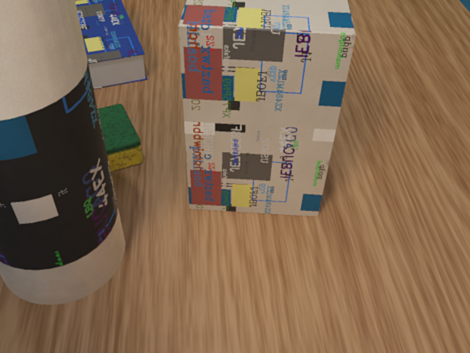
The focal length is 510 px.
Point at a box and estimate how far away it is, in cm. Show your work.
Position in the image: (262, 101)
Edges: (183, 108), (340, 108)
Size in the image = 340 - 183 = 157 px
Real size ~ 10.1 cm
Depth = focal length * real size / size in the image = 510 * 10.1 / 157 = 32.8 cm
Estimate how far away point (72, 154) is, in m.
0.268
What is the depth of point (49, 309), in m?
0.337
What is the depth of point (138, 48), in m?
0.514
